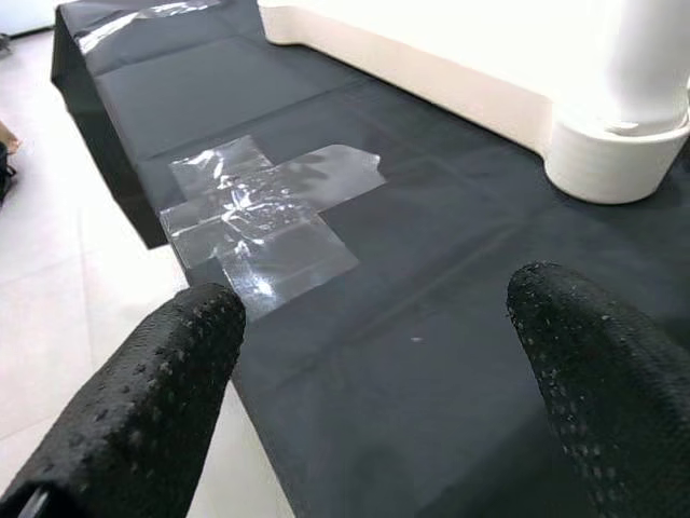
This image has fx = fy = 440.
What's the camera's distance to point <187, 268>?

8.9 in

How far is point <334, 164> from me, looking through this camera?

10.6 in

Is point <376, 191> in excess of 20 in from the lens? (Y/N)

N

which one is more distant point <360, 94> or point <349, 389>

point <360, 94>

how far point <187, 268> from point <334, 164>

4.2 in

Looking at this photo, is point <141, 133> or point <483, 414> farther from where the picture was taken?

point <141, 133>

